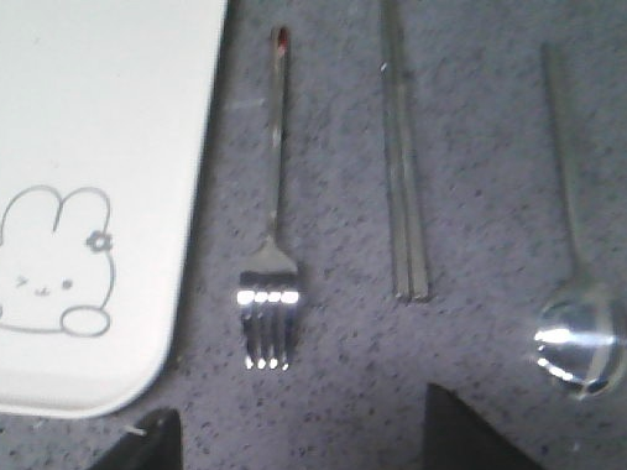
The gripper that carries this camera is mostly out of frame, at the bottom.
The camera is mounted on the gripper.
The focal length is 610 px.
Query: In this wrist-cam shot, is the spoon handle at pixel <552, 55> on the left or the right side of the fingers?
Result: Right, judging by the image.
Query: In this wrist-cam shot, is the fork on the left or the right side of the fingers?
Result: Left, judging by the image.
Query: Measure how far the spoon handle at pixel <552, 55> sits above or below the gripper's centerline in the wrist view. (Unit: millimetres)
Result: Just 70 mm up.
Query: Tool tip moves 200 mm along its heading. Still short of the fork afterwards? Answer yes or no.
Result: no
